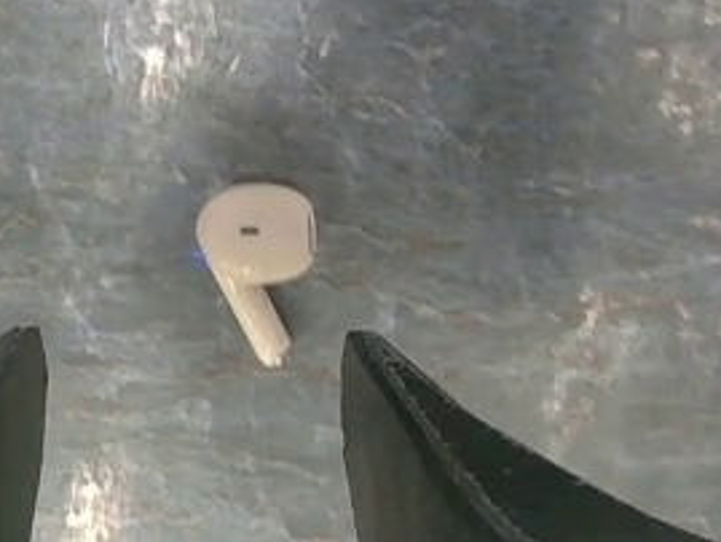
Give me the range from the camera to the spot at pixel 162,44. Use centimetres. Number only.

15.6

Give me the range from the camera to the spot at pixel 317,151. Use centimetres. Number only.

16.0

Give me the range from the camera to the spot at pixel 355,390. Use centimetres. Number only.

13.5

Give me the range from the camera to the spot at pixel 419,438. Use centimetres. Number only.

10.5

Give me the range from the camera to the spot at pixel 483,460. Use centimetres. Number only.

10.0

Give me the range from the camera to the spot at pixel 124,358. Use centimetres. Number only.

18.0

